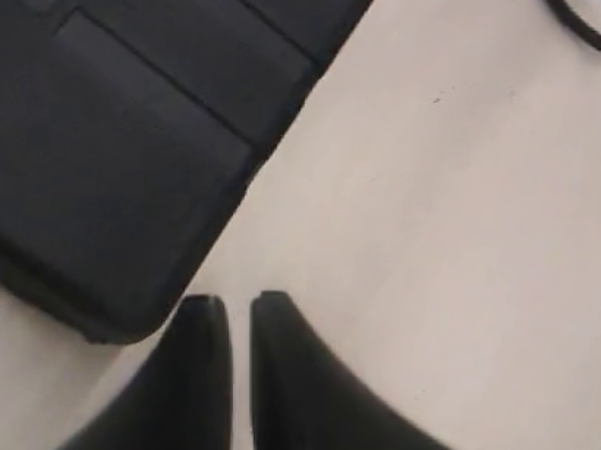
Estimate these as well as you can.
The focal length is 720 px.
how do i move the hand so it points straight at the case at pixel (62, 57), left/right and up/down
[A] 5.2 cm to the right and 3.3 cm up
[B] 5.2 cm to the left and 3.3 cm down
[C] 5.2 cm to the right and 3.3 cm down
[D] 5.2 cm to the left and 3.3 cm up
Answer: D
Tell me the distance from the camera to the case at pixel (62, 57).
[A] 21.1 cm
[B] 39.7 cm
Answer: A
